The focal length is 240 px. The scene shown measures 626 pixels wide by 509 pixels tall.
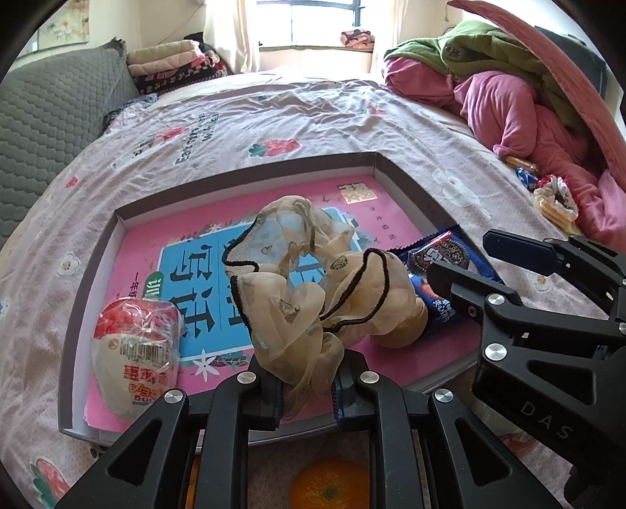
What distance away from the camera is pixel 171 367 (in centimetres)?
10.4

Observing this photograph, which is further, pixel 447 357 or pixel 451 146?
pixel 451 146

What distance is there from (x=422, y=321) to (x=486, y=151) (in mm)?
525

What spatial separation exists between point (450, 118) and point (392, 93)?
0.233m

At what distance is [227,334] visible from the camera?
141 mm

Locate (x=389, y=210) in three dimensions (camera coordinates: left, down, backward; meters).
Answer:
(-0.075, -0.054, -0.214)

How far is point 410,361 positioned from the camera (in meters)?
0.125

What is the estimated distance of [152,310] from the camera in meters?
0.111

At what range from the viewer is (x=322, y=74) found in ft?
3.136

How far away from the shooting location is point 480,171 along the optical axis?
287 mm

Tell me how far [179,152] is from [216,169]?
4.54 inches

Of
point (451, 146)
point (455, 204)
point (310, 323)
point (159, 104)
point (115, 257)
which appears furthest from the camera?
point (159, 104)

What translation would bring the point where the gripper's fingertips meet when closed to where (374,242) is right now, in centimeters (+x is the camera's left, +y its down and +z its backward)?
(-5.3, -5.6, -5.8)

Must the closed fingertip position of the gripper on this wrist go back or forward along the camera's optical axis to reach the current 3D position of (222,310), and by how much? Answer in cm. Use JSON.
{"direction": "forward", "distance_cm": 2.2}

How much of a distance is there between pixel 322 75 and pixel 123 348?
1290 mm

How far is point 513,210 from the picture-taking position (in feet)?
0.767

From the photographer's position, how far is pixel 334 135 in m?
0.347

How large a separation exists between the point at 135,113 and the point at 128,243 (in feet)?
2.550

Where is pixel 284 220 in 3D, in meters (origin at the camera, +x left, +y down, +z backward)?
(0.012, -0.024, -0.118)

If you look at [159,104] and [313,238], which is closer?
[313,238]

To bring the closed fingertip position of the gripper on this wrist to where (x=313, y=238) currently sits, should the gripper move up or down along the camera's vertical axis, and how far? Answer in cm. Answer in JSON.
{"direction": "up", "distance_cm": 5.0}

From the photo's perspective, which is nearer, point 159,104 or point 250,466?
point 250,466

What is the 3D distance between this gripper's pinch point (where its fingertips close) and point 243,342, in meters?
0.041

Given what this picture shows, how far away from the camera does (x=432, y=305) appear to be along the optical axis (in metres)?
0.119

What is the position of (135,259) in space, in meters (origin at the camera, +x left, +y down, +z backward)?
(0.165, -0.009, -0.186)

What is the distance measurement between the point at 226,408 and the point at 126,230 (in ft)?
0.810

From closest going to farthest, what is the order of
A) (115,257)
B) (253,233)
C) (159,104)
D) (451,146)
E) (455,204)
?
(253,233) → (115,257) → (455,204) → (451,146) → (159,104)
